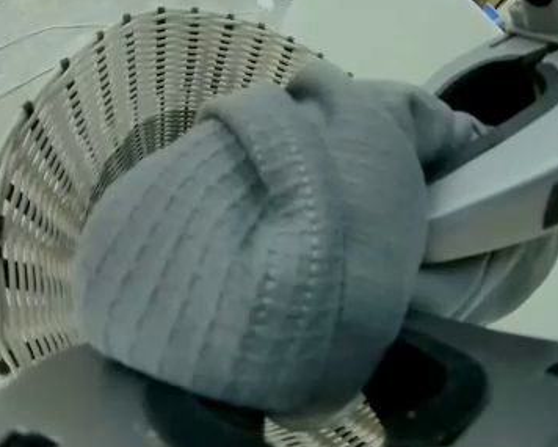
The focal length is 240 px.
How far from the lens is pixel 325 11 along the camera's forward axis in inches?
10.86

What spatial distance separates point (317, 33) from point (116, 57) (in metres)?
0.306

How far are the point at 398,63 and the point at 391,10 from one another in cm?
7.8

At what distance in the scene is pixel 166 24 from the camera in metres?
0.181

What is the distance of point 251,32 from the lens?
0.672 feet

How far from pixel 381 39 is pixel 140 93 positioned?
0.327 m

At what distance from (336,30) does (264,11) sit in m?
0.984

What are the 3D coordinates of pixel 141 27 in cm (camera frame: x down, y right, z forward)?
(-17.9, -14.0, 16.6)

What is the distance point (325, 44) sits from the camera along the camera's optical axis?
31.1cm

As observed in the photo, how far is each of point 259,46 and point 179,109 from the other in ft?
0.452

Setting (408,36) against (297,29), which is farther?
(297,29)

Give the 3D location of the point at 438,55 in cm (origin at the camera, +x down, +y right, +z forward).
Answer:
(-21.6, 20.5, 21.5)

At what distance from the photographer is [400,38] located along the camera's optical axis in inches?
9.15

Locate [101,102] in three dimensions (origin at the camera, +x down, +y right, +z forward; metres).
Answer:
(-0.103, -0.168, 0.176)

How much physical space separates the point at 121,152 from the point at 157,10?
16.5 centimetres

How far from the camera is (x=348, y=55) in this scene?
0.297 meters

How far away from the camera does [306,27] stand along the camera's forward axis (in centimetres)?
31.3

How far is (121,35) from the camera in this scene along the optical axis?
0.154 m

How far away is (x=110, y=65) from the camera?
0.163 m
